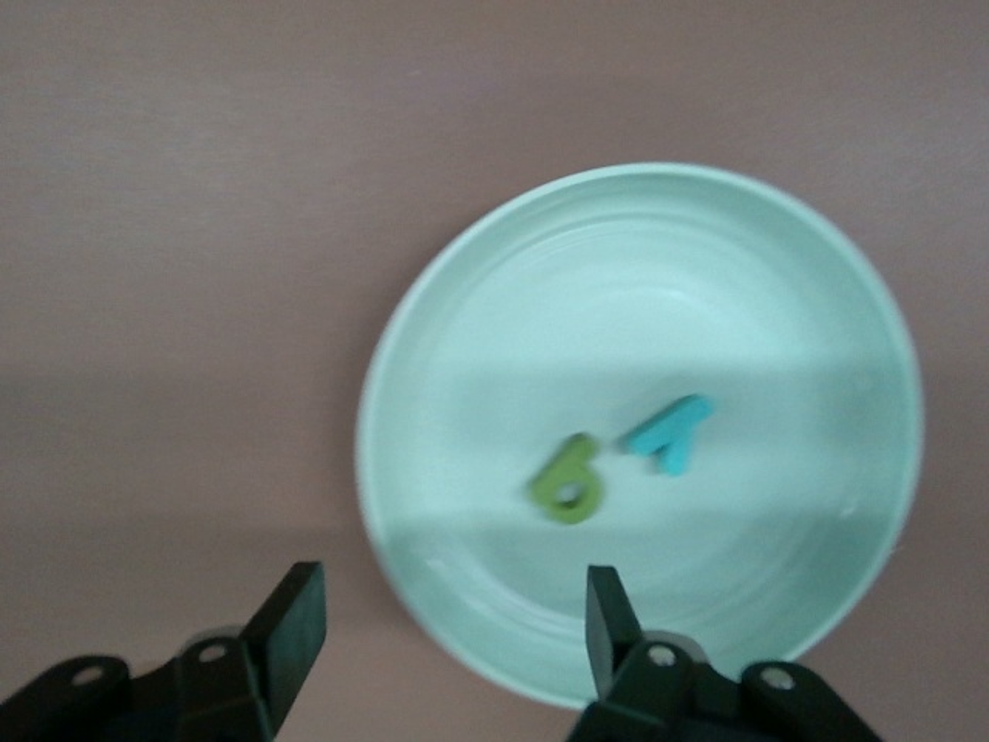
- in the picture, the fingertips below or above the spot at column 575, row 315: below
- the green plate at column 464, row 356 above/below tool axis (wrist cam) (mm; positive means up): 59
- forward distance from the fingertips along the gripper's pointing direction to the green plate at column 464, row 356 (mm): 63
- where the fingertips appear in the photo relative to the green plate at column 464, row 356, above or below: below
